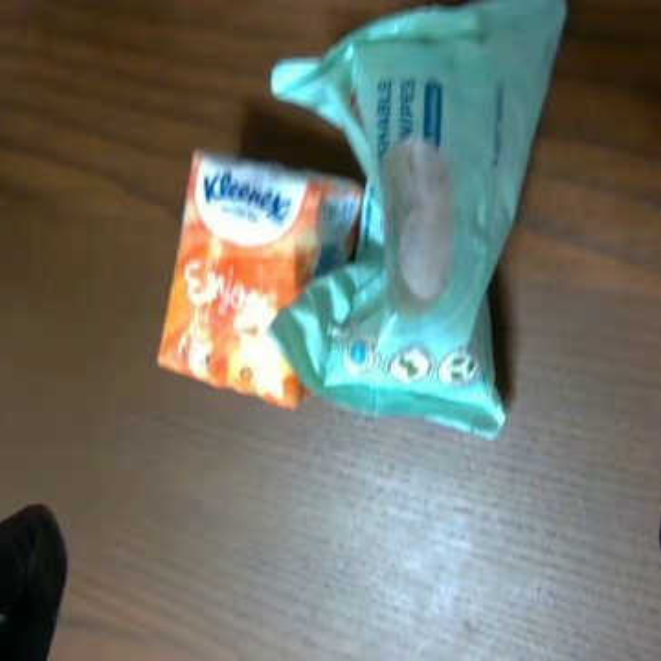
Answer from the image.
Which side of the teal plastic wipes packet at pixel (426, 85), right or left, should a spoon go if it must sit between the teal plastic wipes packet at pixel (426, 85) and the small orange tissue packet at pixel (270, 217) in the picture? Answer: Left
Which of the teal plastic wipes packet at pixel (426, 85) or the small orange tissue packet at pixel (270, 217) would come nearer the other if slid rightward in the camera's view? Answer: The small orange tissue packet
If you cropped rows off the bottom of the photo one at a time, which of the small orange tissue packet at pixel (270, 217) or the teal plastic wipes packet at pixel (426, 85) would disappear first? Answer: The small orange tissue packet
